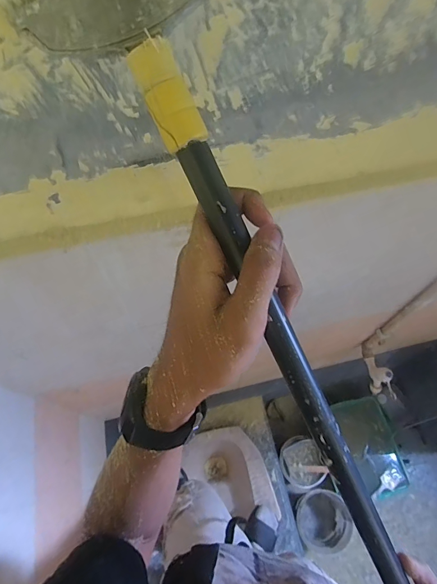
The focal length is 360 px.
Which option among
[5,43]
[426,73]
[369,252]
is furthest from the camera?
[369,252]

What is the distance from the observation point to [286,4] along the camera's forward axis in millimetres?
219

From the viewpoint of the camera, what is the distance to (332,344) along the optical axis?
1.127 m

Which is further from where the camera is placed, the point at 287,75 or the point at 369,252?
the point at 369,252

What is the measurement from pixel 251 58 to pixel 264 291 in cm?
16.2

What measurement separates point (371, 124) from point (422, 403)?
1.663 metres

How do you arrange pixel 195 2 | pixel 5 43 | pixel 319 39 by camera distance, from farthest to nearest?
1. pixel 319 39
2. pixel 5 43
3. pixel 195 2

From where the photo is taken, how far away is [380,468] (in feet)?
4.956

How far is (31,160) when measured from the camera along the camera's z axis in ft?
0.900

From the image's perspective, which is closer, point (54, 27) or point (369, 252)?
point (54, 27)

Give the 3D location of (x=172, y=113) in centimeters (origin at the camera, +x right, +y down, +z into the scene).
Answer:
(-2.4, -9.2, 18.7)

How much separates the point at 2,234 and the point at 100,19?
221mm

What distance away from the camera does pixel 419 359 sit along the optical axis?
1567 mm

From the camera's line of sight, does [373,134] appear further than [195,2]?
Yes

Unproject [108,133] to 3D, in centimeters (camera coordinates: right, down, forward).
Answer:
(-8.2, -11.7, 26.9)

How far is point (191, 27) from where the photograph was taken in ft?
0.723

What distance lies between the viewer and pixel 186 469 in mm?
1453

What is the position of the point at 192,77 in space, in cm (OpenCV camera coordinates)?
(-1.7, -14.5, 24.6)

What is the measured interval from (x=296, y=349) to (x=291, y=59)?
0.646ft

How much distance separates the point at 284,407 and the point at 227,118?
163.6 cm

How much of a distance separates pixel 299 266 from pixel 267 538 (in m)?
0.988

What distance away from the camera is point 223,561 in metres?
0.393

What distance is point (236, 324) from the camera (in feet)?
0.664
